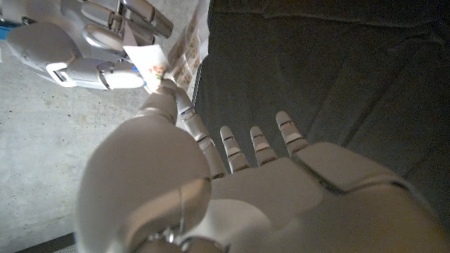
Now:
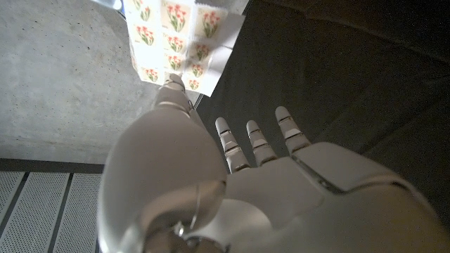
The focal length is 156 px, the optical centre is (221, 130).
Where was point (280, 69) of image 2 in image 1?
[258, 73]
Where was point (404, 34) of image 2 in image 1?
[356, 12]
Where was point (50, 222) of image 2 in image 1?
out of view
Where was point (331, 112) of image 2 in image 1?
[316, 100]
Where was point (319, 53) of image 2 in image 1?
[288, 48]
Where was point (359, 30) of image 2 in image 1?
[317, 18]
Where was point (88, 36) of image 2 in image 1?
[66, 105]
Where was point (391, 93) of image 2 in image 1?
[363, 67]
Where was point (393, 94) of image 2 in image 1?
[365, 68]
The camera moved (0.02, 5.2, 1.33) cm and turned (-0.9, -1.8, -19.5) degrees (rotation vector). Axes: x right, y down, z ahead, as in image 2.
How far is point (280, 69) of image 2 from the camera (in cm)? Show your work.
In image 1: (258, 73)
Lens distortion: small, but non-square pixels can throw off triangulation
Depth ≈ 54.2 cm
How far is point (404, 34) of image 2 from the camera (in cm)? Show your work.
In image 1: (356, 12)
Lens distortion: small, but non-square pixels can throw off triangulation
Depth ≈ 33.3 cm
